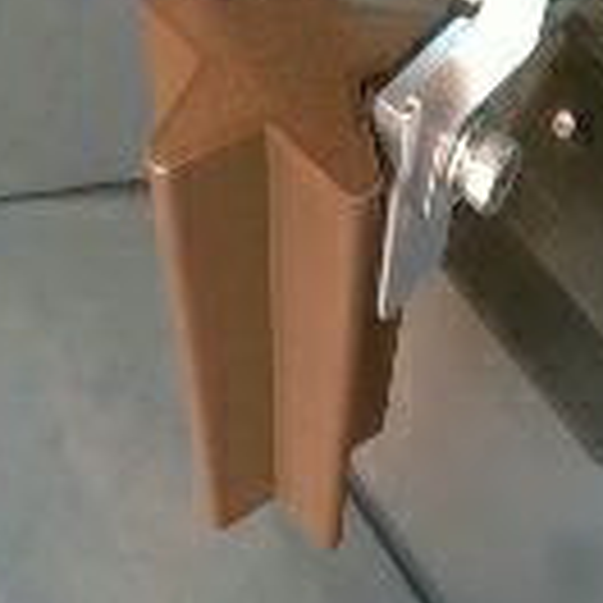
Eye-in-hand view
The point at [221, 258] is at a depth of 4.8 in.
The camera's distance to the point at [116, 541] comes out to 16.0 in.
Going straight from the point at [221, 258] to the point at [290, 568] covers 12.0 in.
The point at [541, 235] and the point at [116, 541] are 10.5 in apart.
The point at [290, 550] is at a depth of 16.0 in.
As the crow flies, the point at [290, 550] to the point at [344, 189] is 12.8 in.
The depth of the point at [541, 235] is 14.2 in.
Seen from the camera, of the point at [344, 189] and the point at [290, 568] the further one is the point at [290, 568].
